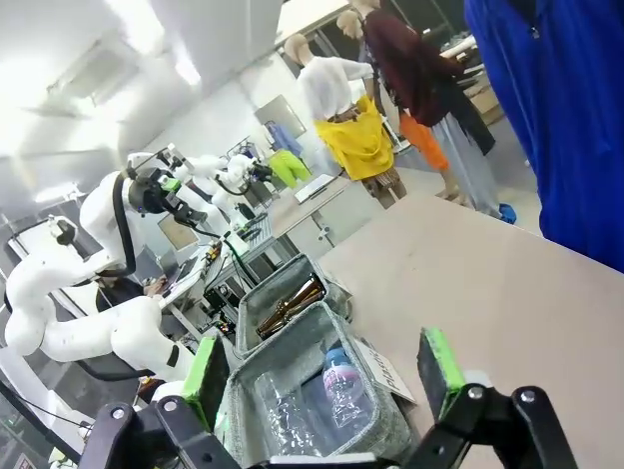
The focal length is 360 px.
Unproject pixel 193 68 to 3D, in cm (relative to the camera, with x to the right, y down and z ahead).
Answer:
(-141.4, -198.5, 385.0)

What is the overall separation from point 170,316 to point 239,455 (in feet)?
7.150

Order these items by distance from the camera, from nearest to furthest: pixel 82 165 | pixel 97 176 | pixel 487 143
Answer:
1. pixel 487 143
2. pixel 82 165
3. pixel 97 176

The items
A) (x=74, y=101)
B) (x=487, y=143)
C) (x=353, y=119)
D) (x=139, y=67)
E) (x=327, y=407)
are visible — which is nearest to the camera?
(x=327, y=407)

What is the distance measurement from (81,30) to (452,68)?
2.299 m

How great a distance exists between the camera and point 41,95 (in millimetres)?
1991

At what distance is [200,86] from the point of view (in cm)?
454.2

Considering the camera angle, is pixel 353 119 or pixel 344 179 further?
pixel 344 179

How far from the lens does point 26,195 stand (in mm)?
2974

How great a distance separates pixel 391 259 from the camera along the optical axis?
78.3 centimetres

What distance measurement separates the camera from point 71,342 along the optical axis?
74.6 centimetres

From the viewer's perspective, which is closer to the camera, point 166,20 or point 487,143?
point 487,143

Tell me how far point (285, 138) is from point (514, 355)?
5519 millimetres

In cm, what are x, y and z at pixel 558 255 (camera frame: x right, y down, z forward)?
(36.9, 2.9, 45.3)

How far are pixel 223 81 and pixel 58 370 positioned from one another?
4507 millimetres

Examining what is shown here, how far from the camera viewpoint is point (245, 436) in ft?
1.518

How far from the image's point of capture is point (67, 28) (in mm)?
1643

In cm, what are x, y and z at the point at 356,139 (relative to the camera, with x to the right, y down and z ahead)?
(28.8, -61.1, 226.0)

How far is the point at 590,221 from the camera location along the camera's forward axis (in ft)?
1.405

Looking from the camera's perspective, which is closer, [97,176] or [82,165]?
[82,165]

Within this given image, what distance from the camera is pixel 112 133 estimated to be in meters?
3.656

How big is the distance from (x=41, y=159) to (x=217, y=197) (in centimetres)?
202.8

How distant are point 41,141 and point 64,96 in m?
0.549
